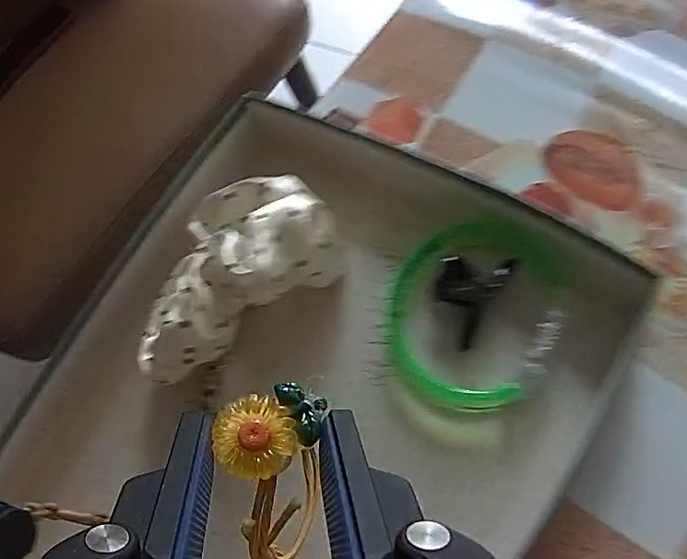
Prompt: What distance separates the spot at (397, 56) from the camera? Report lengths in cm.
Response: about 30.3 centimeters

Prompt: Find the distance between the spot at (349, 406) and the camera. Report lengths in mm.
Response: about 231 millimeters

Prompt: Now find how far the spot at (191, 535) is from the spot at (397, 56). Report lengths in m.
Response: about 0.281 meters

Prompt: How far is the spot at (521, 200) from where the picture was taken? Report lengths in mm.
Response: about 216 millimeters

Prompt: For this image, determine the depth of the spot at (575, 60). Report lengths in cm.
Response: about 27.6 centimeters

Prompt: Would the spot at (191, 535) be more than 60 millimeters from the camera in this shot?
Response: yes

